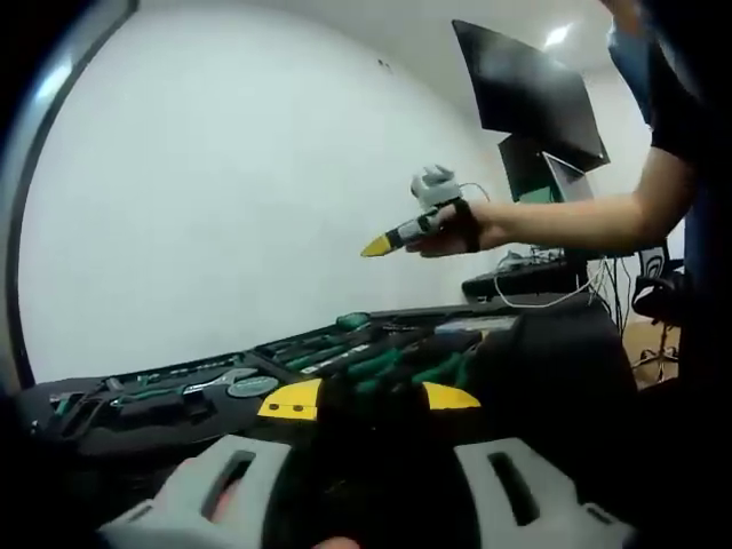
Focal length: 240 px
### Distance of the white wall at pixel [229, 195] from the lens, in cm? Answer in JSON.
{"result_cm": 56.0}

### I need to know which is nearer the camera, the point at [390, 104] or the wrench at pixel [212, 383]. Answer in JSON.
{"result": "wrench at pixel [212, 383]"}

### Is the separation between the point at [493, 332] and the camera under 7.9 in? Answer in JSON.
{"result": false}

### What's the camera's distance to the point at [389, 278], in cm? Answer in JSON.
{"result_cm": 93.4}

